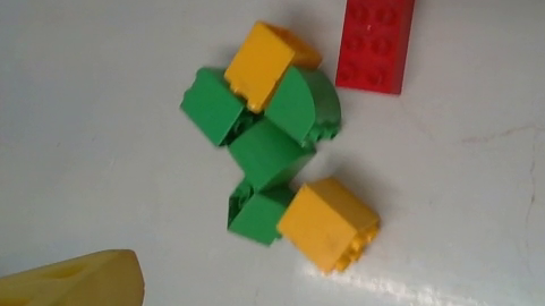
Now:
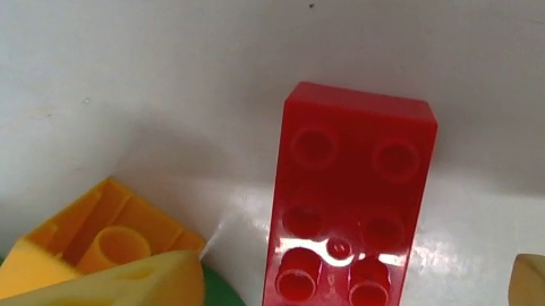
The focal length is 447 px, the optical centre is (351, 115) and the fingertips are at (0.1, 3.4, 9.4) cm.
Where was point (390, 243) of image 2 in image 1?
[388, 21]
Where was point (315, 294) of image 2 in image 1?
[357, 50]
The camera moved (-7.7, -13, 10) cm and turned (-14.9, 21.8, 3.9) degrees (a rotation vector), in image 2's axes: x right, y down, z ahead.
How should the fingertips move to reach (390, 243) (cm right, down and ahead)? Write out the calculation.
Same point in image 1: (388, 21)
Lens distortion: small
Without the rotation = (388, 21) rotated by (14.9, -21.8, -3.9) degrees = (196, -116)
Disparity in y = -116 − 243 = -359 px
Pixels from centre = -116 − 115 = -231 px
Depth = (focal length × move down − pixels from centre × move ahead) / disparity = (447 × (-13) − (-231) × 10) / (-359) = (-5811 − (-2310)) / (-359) = -3501 / (-359) = 9.8 cm
Right of the camera = (x − centre x) × depth / focal length = (390 − 351) × 9.8 / 447 = 0.9 cm
Down from the camera = (y − centre y) × depth / focal length = (243 − 115) × 9.8 / 447 = 2.8 cm
Offset = (right, down, depth) − fingertips = (0.9, 2.8, 9.8) − (0.1, 3.4, 9.4) = (0.8, -0.6, 0.4) cm
Between the fingers? maybe
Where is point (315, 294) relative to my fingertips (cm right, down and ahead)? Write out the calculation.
Same point in image 1: (357, 50)
Lens distortion: small
Without the rotation = (357, 50) rotated by (14.9, -21.8, -3.9) degrees = (161, -82)
Disparity in y = -82 − 294 = -376 px
Pixels from centre = -82 − 115 = -197 px
Depth = (focal length × move down − pixels from centre × move ahead) / disparity = (447 × (-13) − (-197) × 10) / (-376) = (-5811 − (-1970)) / (-376) = -3841 / (-376) = 10.2 cm
Right of the camera = (x − centre x) × depth / focal length = (315 − 351) × 10.2 / 447 = -0.8 cm
Down from the camera = (y − centre y) × depth / focal length = (294 − 115) × 10.2 / 447 = 4.1 cm
Offset = (right, down, depth) − fingertips = (-0.8, 4.1, 10.2) − (0.1, 3.4, 9.4) = (-0.9, 0.7, 0.8) cm
Between the fingers? maybe
